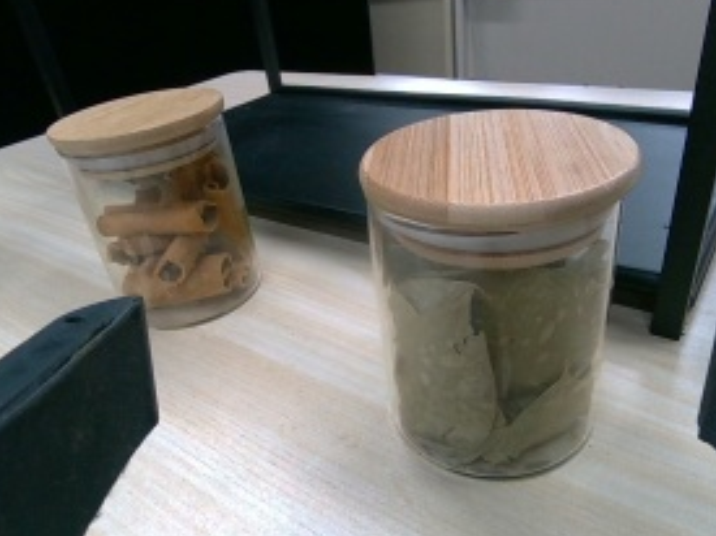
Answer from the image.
Prompt: What's the range from the camera to the spot at pixel (532, 511) (m)?
Response: 0.135 metres

Prompt: Give the 3D distance separating the spot at pixel (532, 511) and the bay-leaf jar near (498, 287). I need it in m.
Response: 0.057 metres

Prompt: Quick check: how far is the spot at pixel (667, 50) from the spot at pixel (415, 435) (m)?
Response: 1.602 metres

Prompt: Who's closer to the camera, the spot at pixel (415, 435) or the spot at pixel (308, 326)?
Response: The spot at pixel (415, 435)

Prompt: Ranking the spot at pixel (183, 157) and the bay-leaf jar near (498, 287) by distance from the camera, which comes out farther?
Response: The spot at pixel (183, 157)

